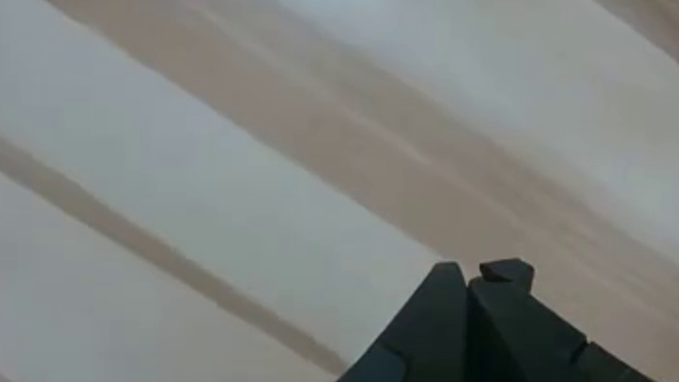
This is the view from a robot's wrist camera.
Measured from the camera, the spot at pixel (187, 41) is 0.176 metres away.
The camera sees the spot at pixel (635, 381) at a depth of 0.062 metres.
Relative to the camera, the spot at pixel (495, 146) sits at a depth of 0.180 metres.
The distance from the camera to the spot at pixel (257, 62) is 0.177 metres.
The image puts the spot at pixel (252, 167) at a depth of 0.177 metres.
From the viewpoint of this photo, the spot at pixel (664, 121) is 0.183 metres away.
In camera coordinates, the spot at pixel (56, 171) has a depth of 0.174 metres.
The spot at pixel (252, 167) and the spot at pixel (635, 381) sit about 0.130 metres from each other.
